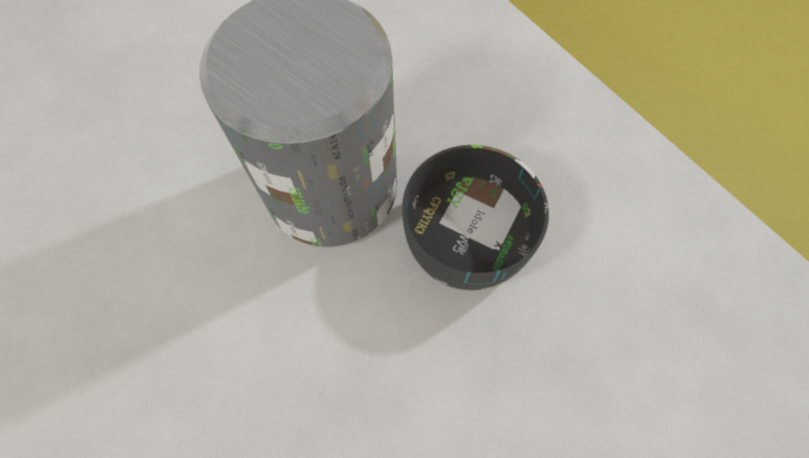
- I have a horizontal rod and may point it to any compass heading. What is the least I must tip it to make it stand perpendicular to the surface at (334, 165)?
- 0°
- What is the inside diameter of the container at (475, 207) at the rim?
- 2.7 inches
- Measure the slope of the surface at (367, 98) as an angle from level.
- 45°
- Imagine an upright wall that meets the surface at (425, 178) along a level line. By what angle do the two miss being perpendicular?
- 86°
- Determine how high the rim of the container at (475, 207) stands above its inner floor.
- 1.1 inches
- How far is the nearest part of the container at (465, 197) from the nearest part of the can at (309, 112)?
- 0.3 inches
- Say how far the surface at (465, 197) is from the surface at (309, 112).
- 4.8 inches
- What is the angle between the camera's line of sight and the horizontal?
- 66°
